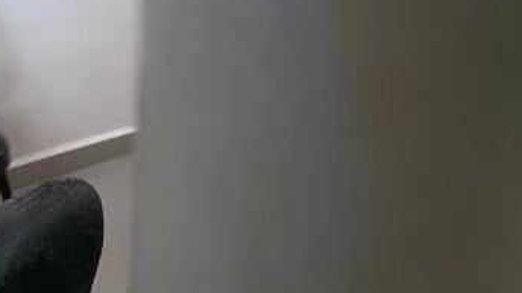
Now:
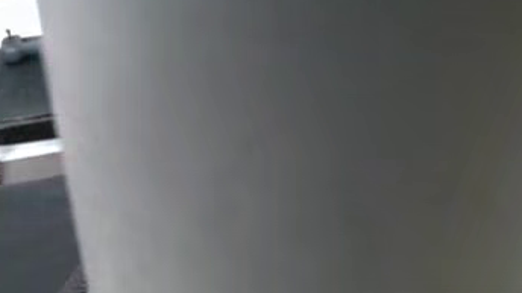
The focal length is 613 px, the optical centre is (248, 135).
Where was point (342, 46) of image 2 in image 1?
out of view
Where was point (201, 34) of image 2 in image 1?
out of view
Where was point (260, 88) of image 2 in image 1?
out of view
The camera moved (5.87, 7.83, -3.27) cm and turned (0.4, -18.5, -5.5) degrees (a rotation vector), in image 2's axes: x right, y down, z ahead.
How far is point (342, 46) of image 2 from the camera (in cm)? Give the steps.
In image 1: out of view, so can't triangulate
Depth ≈ 4.3 cm
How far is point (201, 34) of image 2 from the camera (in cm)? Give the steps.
In image 1: out of view, so can't triangulate
Depth ≈ 4.5 cm
